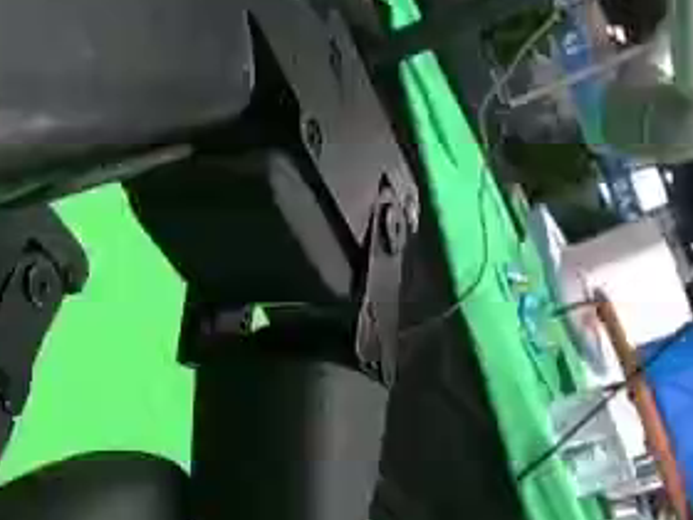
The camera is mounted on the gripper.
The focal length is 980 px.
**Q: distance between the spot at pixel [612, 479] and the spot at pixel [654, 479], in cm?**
about 12.5 centimeters

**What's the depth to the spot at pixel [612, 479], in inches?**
about 38.3 inches

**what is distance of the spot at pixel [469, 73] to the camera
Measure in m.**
about 1.182 meters

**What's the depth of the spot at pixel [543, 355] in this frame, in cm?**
about 106.7 centimeters

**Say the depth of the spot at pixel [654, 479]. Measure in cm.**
about 107.2 centimeters

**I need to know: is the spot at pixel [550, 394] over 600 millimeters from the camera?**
yes

